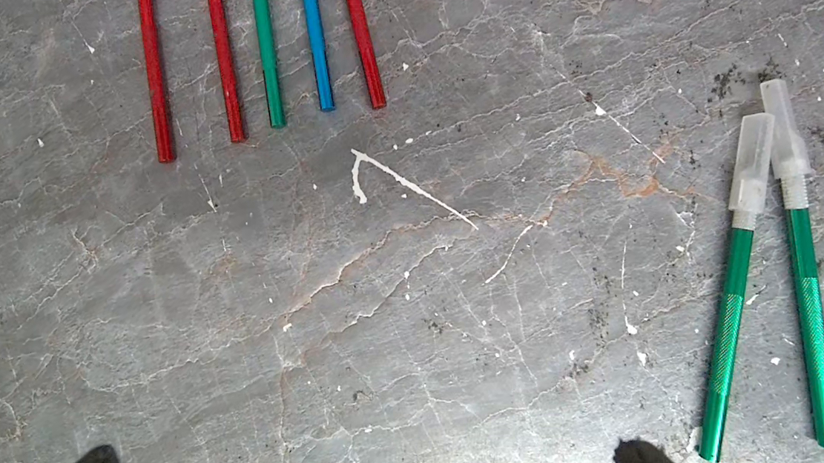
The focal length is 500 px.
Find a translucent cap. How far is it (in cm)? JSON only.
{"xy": [790, 150], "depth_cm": 21.3}
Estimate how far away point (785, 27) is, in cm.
22.6
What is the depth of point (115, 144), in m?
0.258
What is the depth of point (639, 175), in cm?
22.8
